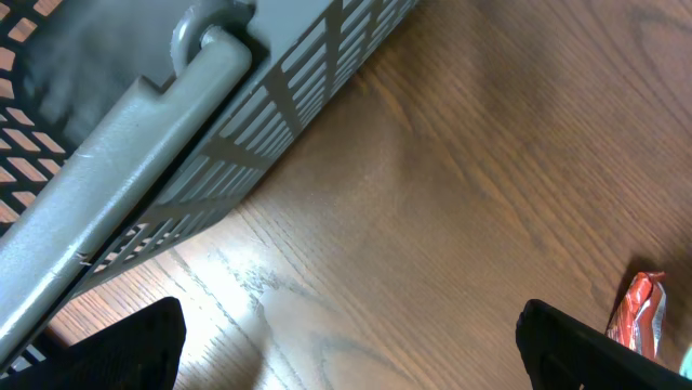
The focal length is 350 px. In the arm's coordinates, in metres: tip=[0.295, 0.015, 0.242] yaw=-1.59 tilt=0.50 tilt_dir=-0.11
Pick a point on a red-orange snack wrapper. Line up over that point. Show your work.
Red-orange snack wrapper: at (633, 330)
Where the gripper would land: (333, 241)
Gap right in the image ≈ 0.281 m
Gap up in the image ≈ -0.081 m
Image right, in the arm's axes = (cos(yaw), sin(yaw)) = (cos(-1.59), sin(-1.59)) = (-0.019, -1.000)
Image up, in the arm's axes = (-sin(yaw), cos(yaw)) = (1.000, -0.019)
Move = gap right × image right + gap up × image up = 0.281 × (-0.019, -1.000) + (-0.081) × (1.000, -0.019) = (-0.086, -0.279) m
New position = tip + move = (0.295, 0.015) + (-0.086, -0.279) = (0.209, -0.264) m
Length of the move = √((-0.086)² + (-0.279)²) = 0.292 m
Lined up to begin with (within 0.02 m)? 0.292 ≥ 0.02, so no
